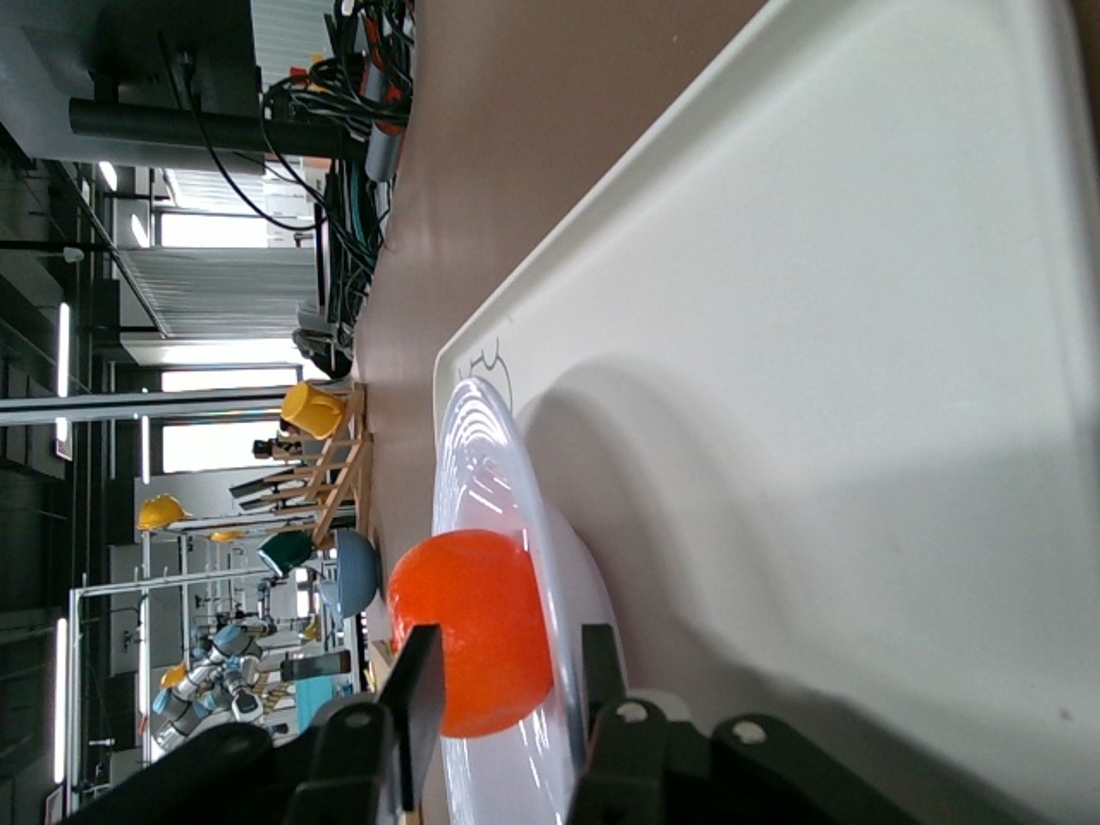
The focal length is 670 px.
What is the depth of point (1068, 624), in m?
0.085
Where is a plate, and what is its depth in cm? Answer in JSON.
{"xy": [513, 774], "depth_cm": 27.2}
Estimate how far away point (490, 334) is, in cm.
33.2
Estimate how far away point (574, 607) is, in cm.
19.1
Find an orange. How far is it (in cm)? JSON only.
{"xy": [464, 583], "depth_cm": 21.3}
